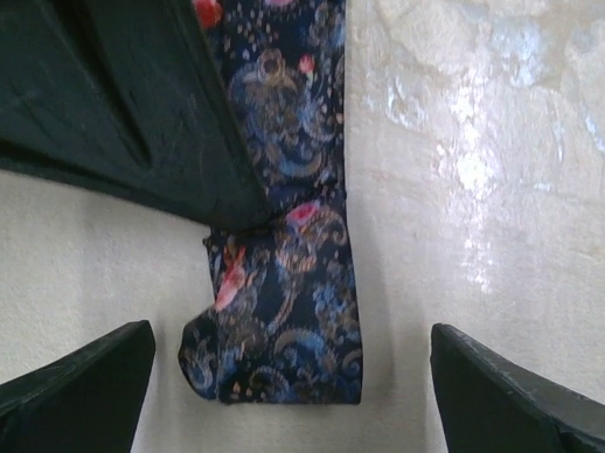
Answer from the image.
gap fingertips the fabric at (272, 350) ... 1.1 cm
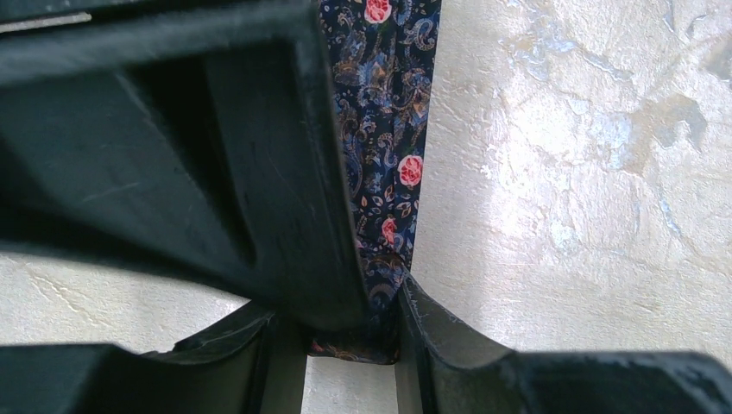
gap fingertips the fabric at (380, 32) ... 9.4 cm
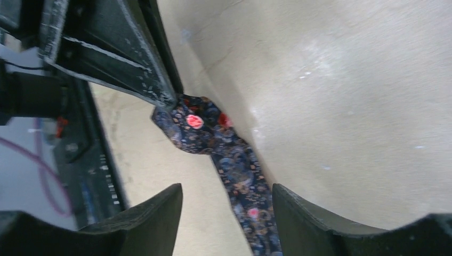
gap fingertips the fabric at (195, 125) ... 6.1 cm
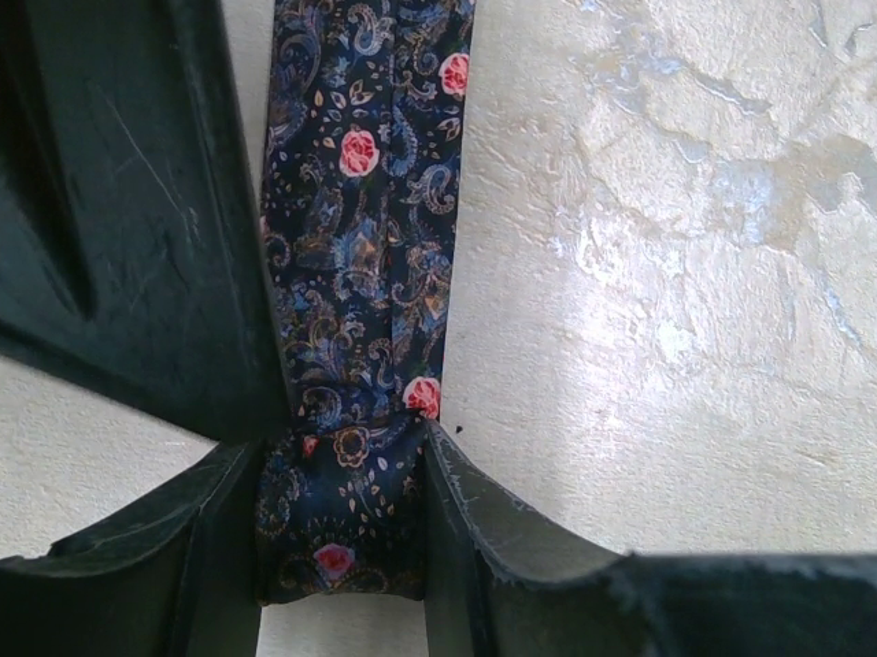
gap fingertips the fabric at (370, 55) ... 9.9 cm
